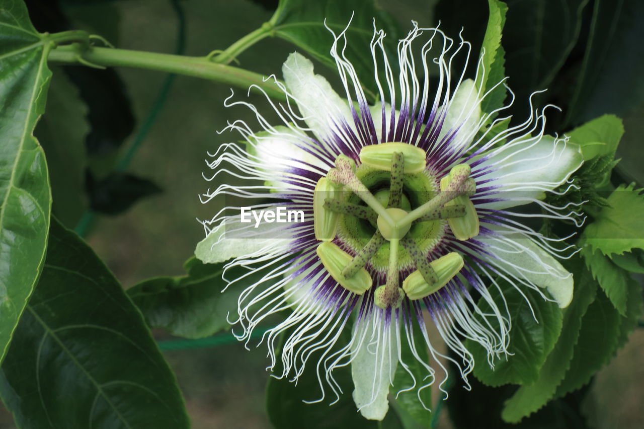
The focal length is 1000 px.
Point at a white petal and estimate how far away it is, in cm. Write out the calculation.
Position in the image: (531, 170)
Opposite edges: (483, 205), (579, 149)
Size in pixels = sqrt((579 - 483)^2 + (205 - 149)^2) = 111 px
Actual size ≈ 2.0 cm
Depth = focal length * actual size / size in pixels = 1000 * 2.0 / 111 = 18.0 cm
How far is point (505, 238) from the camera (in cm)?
17.6
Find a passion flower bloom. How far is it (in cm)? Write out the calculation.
Position in the image: (386, 216)
Opposite edges: (231, 322), (543, 126)
Size in pixels = sqrt((543 - 231)^2 + (322 - 126)^2) = 368 px
Actual size ≈ 6.7 cm
Depth = focal length * actual size / size in pixels = 1000 * 6.7 / 368 = 18.2 cm
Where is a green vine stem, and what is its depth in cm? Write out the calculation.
Position in the image: (164, 64)
Opposite edges: (52, 49), (282, 91)
Size in pixels = sqrt((282 - 52)^2 + (91 - 49)^2) = 234 px
Actual size ≈ 4.7 cm
Depth = focal length * actual size / size in pixels = 1000 * 4.7 / 234 = 20.1 cm
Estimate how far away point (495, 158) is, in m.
0.179
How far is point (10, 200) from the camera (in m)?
0.180
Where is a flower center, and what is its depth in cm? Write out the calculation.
Position in the image: (392, 221)
Opposite edges: (315, 225), (477, 217)
Size in pixels = sqrt((477 - 315)^2 + (225 - 217)^2) = 162 px
Actual size ≈ 2.9 cm
Depth = focal length * actual size / size in pixels = 1000 * 2.9 / 162 = 17.9 cm
